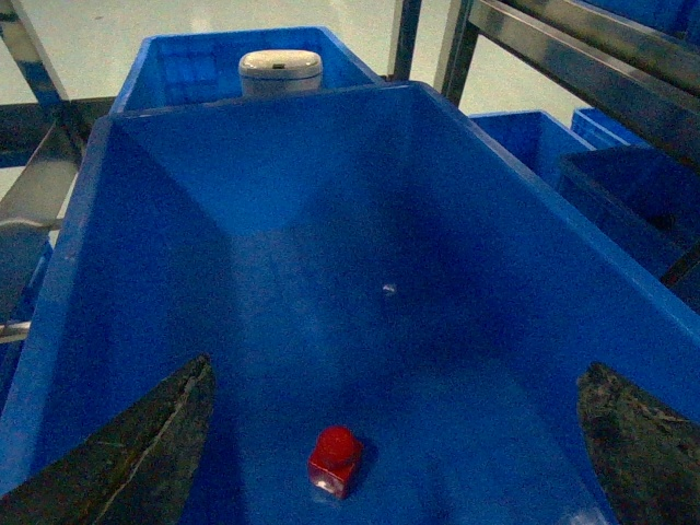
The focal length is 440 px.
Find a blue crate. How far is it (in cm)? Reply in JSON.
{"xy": [329, 252], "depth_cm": 53.9}
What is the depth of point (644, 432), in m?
0.078
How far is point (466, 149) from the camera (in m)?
0.418
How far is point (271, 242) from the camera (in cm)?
54.9
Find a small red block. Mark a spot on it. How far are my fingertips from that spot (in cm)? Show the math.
Where the fingertips would meet: pixel (396, 369), depth ≈ 10.1 cm
Small red block: pixel (336, 463), depth ≈ 30.0 cm
Ahead = object depth − fingertip depth = 30.0 − 10.1 = 19.9 cm
Right of the fingertips ≈ -2.4 cm
Down from the fingertips ≈ 11.1 cm
Distance = √(ahead² + right² + down²) = √(19.9² + (-2.4)² + 11.1²) = 22.9 cm
